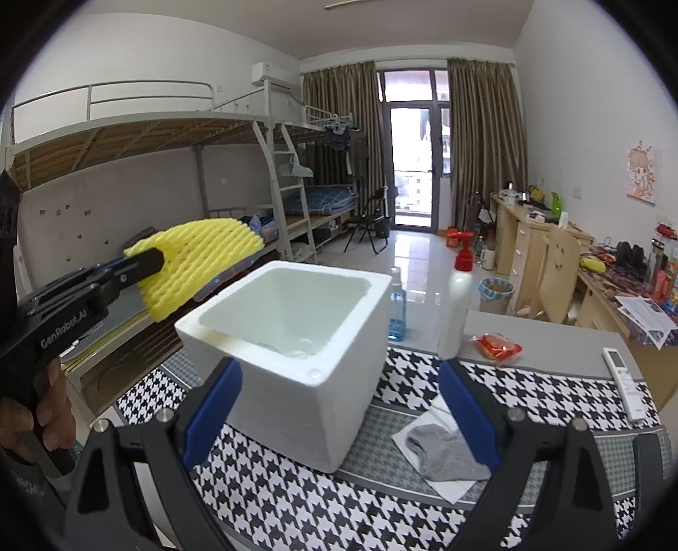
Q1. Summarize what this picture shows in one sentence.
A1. A gripper holds a yellow, textured foam item beside an open white foam box on a houndstooth-patterned table in a dormitory-style room.

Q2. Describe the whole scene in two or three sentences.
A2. In the foreground, a table with a black-and-white houndstooth covering holds a white foam box, bottles, a red packet, a white remote control and a grey cloth item, while a hand-held gripper on the left grasps a yellow foam piece. Behind it is a room with metal bunk beds on the left and cluttered wooden desks on the right. A glass door with brown curtains lets in daylight at the far end.

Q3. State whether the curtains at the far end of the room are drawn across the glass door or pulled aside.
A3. The curtains are pulled aside, leaving the glass door uncovered.

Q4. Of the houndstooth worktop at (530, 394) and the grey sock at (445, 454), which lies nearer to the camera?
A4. The grey sock.

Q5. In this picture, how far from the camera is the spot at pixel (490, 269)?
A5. 242.5 centimetres.

